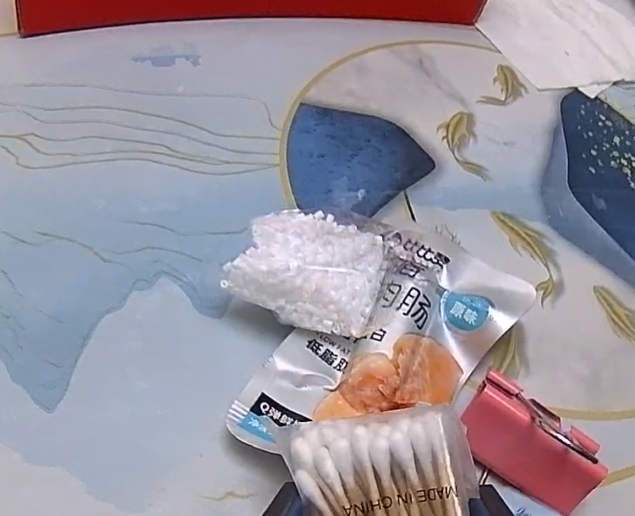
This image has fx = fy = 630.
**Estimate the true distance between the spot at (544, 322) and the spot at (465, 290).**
Approximately 4.9 cm.

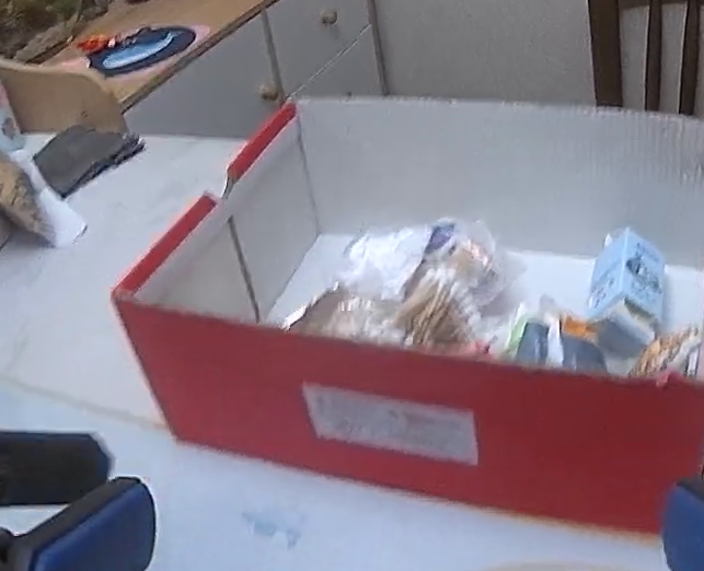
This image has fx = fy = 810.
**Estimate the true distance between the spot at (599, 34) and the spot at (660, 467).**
Approximately 94.1 cm.

